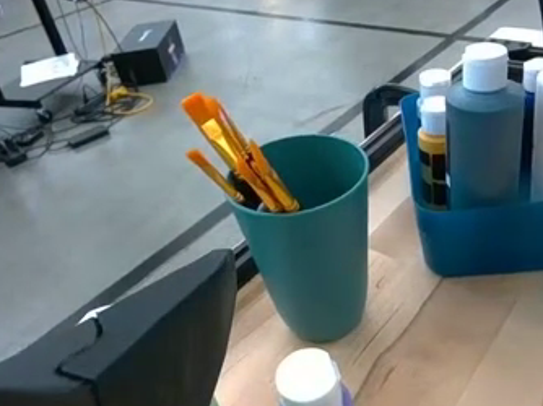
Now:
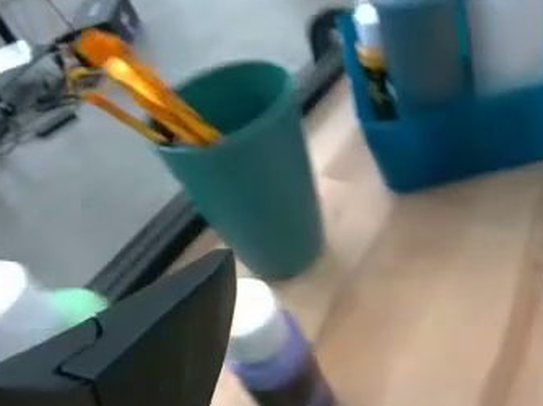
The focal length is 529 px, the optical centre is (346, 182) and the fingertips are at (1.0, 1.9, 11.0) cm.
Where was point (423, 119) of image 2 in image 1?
[475, 212]
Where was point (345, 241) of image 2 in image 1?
[383, 314]
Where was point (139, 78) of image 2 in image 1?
[228, 139]
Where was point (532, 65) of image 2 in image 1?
out of view
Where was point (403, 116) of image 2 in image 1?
[456, 205]
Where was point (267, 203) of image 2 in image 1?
[324, 272]
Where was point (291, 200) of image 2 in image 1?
[346, 271]
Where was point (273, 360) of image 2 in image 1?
out of view
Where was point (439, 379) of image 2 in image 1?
out of view
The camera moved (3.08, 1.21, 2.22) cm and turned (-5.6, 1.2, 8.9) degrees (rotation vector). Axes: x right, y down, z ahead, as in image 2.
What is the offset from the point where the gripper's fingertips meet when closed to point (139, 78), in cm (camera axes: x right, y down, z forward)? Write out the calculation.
In image 1: (228, 139)
Lens distortion: small
Corrected for the turn = (228, 139) rotated by (5.6, -1.2, -8.9) degrees = (206, 106)
Disparity in x = 206 - 139 = 67 px
Pixels from centre = 206 - 346 = -140 px
Depth = (focal length · move right - pixels from centre · move ahead) / disparity = (529 · 3.08 - (-140) · 2.22) / 67 = (1629.32 - (-310.8)) / 67 = 1940.12 / 67 = 29.0 cm
Right of the camera = (x - centre x) · depth / focal length = (139 - 346) · 29.0 / 529 = -11.3 cm
Down from the camera = (y - centre y) · depth / focal length = (78 - 182) · 29.0 / 529 = -5.7 cm
From the fingertips = (right, down, depth) - fingertips = (-11.3, -5.7, 29.0) - (1.0, 1.9, 11.0) = (-12.3, -7.6, 18.0) cm
Between the fingers? no
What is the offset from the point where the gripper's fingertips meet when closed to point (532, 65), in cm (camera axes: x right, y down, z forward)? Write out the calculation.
In image 1: out of view, so can't triangulate
Estimated depth ≈ 33.0 cm
Right of the camera = (x - centre x) · depth / focal length = (532 - 346) · 33.0 / 529 = 11.6 cm
Down from the camera = (y - centre y) · depth / focal length = (65 - 182) · 33.0 / 529 = -7.3 cm
From the fingertips = (right, down, depth) - fingertips = (11.6, -7.3, 33.0) - (1.0, 1.9, 11.0) = (10.6, -9.2, 22.0) cm
Between the fingers? no
